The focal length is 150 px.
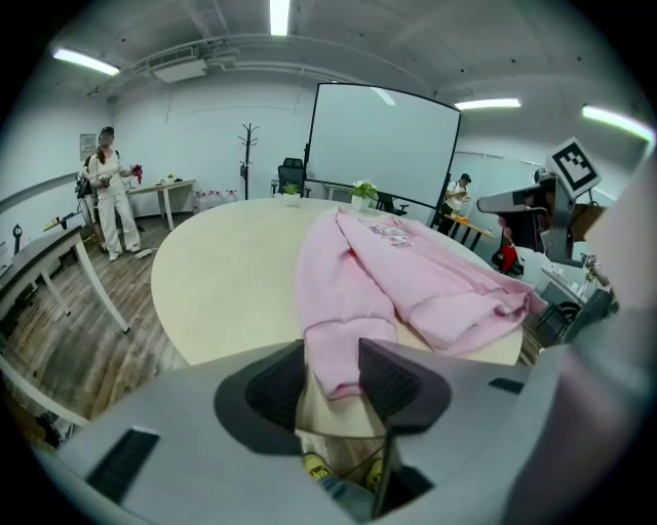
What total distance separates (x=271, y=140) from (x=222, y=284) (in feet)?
10.808

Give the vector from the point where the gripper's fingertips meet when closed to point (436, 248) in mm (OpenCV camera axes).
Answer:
(261, -102, 225)

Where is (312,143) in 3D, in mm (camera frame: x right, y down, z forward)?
(-136, -1072, 1097)

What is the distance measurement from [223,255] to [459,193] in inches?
141.23

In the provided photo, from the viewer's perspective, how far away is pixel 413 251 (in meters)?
0.308

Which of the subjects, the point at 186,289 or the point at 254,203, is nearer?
the point at 186,289

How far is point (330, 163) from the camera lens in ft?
3.831

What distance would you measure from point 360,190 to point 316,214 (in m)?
0.302

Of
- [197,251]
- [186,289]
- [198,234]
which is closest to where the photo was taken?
[186,289]

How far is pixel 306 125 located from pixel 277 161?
0.883 metres

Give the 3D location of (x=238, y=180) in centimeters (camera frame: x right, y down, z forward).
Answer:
(-171.3, -167.2, 246.5)

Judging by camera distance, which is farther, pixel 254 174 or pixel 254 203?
pixel 254 174

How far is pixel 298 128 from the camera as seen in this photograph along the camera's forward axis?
88.56 inches

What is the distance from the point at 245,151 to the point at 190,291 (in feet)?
10.835

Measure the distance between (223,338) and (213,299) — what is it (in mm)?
48

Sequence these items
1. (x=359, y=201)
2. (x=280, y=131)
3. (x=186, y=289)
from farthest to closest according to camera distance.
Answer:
(x=280, y=131) > (x=359, y=201) > (x=186, y=289)

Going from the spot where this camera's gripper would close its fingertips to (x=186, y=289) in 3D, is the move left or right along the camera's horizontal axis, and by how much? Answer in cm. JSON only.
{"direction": "left", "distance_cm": 16.0}

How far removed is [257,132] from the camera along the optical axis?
6.903 feet

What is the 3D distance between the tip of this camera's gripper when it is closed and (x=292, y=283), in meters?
0.093

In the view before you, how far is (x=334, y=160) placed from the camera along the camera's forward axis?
45.19 inches

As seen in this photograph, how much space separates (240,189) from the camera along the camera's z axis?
100.55 inches

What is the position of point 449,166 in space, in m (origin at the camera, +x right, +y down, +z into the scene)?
(0.988, -0.836, 0.933)

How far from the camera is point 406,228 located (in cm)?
45.2

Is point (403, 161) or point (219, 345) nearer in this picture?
point (219, 345)

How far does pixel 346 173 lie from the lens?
1187 millimetres

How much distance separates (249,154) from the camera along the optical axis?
227.6 centimetres
